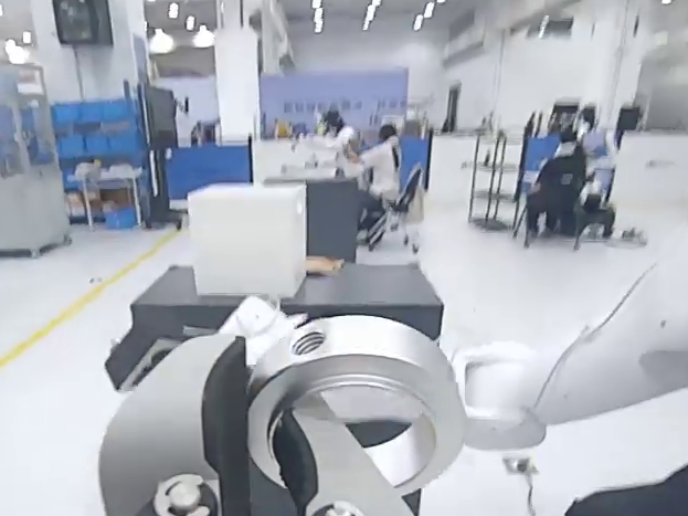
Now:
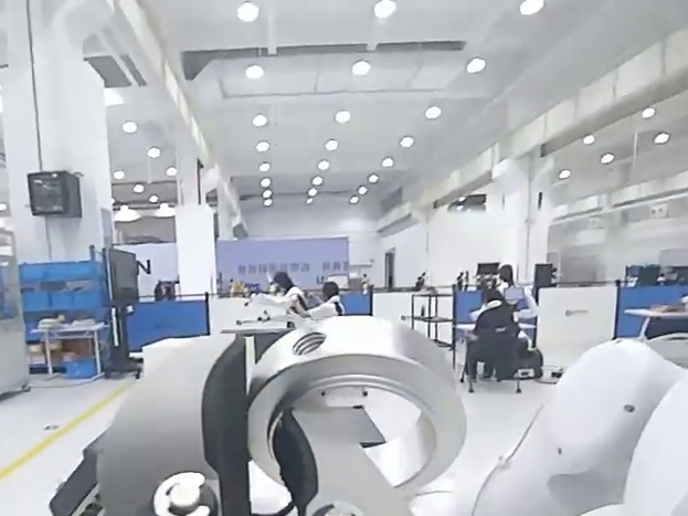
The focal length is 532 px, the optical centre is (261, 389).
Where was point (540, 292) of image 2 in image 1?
[623, 138]
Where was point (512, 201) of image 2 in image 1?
[604, 26]
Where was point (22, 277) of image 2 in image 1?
[55, 120]
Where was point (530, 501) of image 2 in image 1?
[612, 378]
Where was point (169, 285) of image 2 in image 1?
[209, 127]
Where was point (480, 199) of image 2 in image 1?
[566, 23]
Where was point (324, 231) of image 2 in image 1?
[381, 61]
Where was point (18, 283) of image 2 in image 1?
[50, 127]
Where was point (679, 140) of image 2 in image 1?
out of view
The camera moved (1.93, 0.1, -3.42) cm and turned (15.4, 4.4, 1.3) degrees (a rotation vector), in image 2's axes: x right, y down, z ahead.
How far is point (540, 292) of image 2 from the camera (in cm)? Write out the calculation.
Same point in image 1: (623, 138)
Lens distortion: too large to triangulate
Depth by eye ≈ 712.9 cm
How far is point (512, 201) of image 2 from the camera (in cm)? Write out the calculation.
Same point in image 1: (604, 26)
Lens distortion: too large to triangulate
Depth by eye ≈ 761.0 cm
